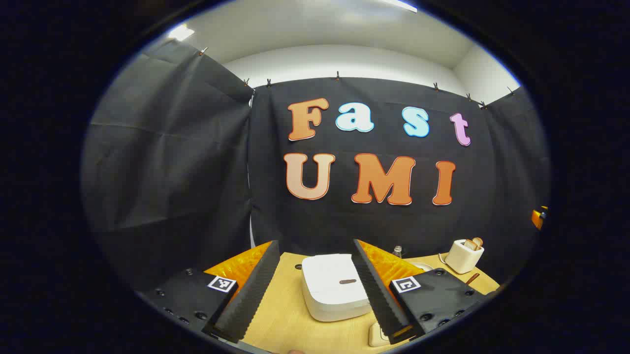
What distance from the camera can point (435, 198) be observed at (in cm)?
68.9

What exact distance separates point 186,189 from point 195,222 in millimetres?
195

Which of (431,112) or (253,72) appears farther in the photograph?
(253,72)

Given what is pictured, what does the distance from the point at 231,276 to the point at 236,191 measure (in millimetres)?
946

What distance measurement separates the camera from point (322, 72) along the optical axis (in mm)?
836

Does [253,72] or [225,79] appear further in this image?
[253,72]

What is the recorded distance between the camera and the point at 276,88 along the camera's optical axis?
87.8 centimetres

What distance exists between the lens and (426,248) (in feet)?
2.286

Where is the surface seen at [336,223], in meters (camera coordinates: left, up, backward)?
(-0.120, -0.273, -0.763)

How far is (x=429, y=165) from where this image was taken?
71.1 centimetres

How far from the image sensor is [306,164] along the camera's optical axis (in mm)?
854

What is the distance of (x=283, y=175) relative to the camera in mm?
959

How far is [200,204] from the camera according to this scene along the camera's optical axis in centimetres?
63.1

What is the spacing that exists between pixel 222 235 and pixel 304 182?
2.006ft

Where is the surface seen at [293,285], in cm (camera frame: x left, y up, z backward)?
(8.8, -55.4, -53.7)

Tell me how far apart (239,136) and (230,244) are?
2.607 ft
